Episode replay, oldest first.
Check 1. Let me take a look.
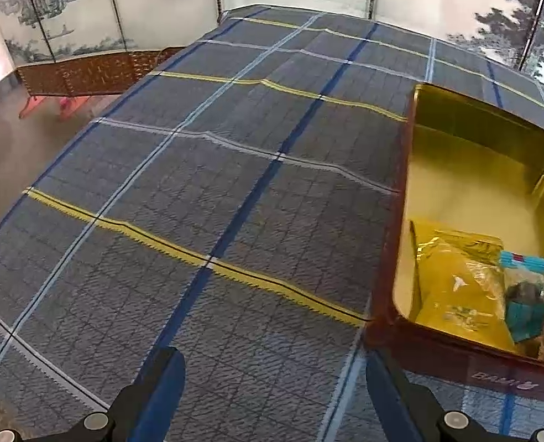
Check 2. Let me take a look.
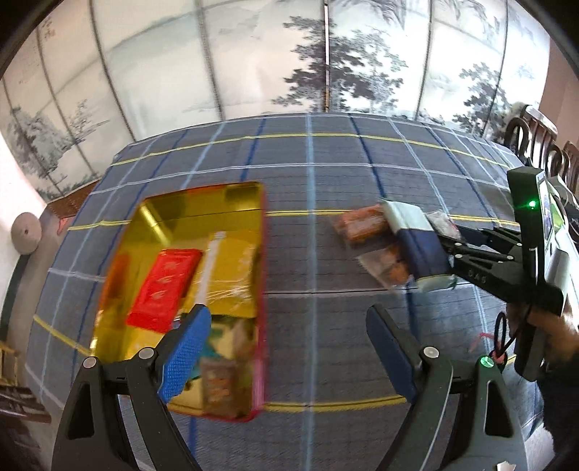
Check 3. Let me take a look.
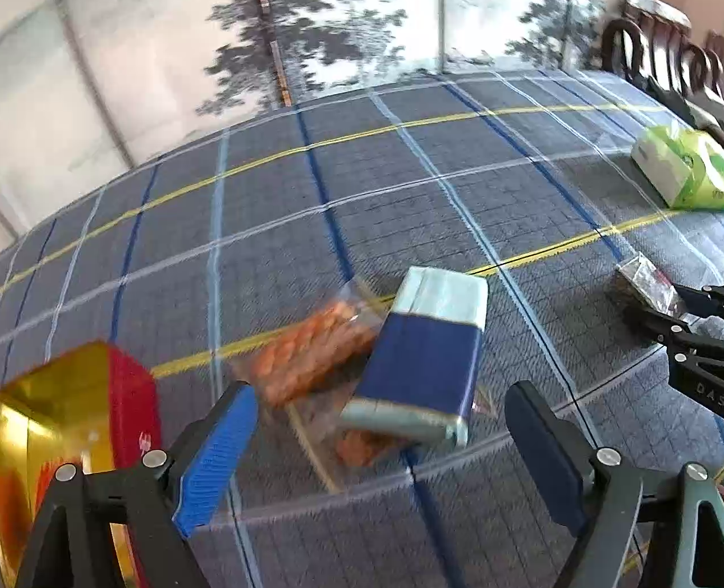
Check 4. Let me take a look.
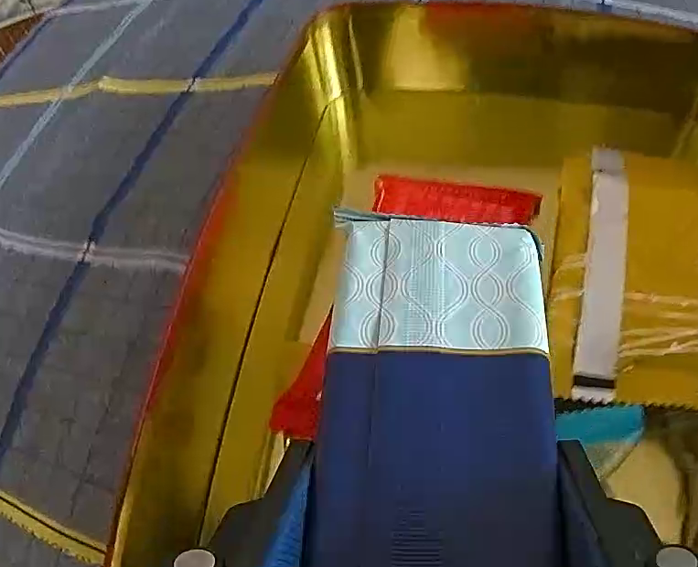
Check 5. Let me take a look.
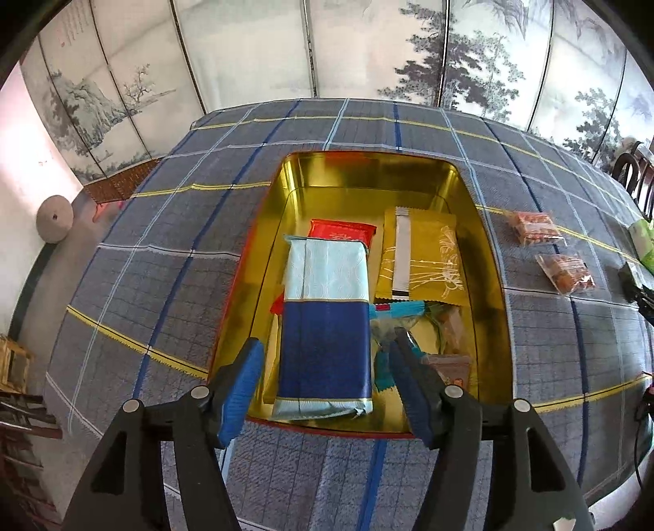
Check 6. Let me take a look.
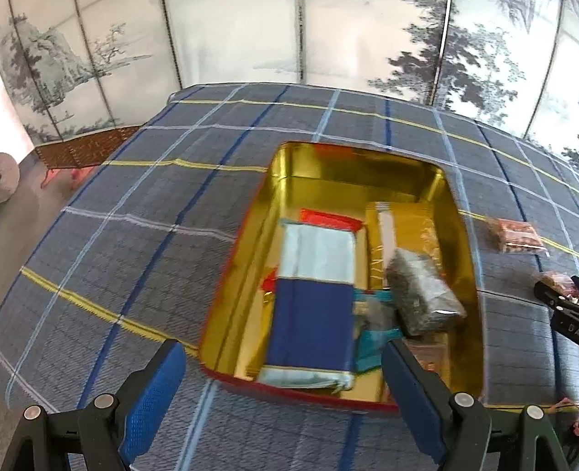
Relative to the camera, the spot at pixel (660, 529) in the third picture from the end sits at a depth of 130 millimeters.
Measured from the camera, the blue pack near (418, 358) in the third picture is 163 millimeters away.
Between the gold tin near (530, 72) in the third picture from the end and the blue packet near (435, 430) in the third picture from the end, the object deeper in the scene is the gold tin.
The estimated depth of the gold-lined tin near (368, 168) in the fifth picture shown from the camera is 235 millimeters.
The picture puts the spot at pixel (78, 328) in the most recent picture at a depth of 194 millimeters.
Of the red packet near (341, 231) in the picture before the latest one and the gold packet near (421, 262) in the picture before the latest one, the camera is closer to the gold packet.
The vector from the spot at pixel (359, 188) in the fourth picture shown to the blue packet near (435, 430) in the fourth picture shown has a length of 125 millimeters.
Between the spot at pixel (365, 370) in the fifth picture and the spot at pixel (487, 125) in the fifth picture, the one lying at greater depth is the spot at pixel (487, 125) in the fifth picture.
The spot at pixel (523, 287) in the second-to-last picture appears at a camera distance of 185 millimeters.
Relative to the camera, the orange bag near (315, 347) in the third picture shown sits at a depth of 193 millimeters.
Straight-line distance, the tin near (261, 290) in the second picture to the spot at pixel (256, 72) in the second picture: 932 millimeters.
